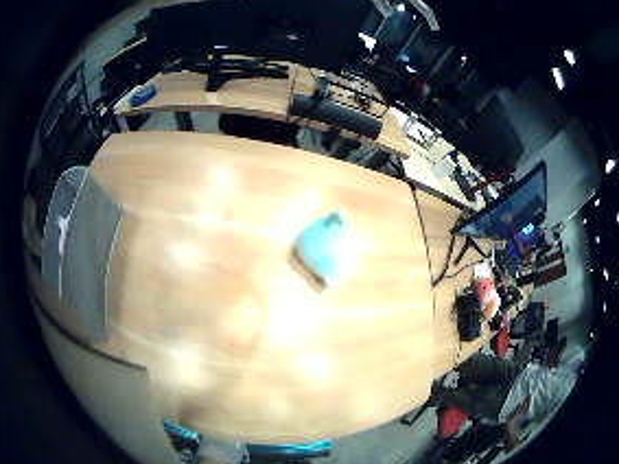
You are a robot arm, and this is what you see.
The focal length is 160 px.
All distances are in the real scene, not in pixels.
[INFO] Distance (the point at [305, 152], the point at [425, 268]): 505 millimetres.
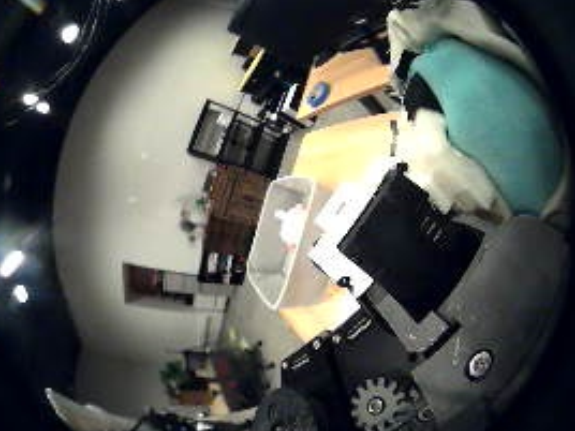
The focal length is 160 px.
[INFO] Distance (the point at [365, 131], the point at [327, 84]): 272 millimetres.
